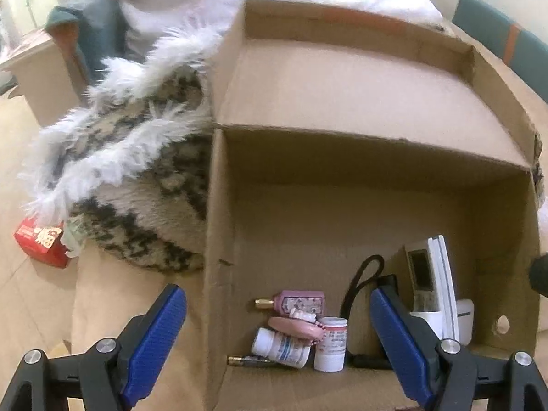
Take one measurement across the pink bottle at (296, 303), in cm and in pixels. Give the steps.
Physical size ~ 6.1 cm
Edge pixels: (254, 303), (323, 303)
Apparent size = 323 - 254 = 69 px
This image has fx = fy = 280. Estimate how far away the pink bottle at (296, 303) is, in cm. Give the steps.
Depth = focal length * physical size / apparent size = 280 * 6.1 / 69 = 24.8 cm
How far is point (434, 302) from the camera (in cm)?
21.6
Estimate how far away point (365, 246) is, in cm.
26.5
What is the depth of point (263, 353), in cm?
21.6
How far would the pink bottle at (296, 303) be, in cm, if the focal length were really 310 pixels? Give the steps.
Depth = focal length * physical size / apparent size = 310 * 6.1 / 69 = 27.4 cm
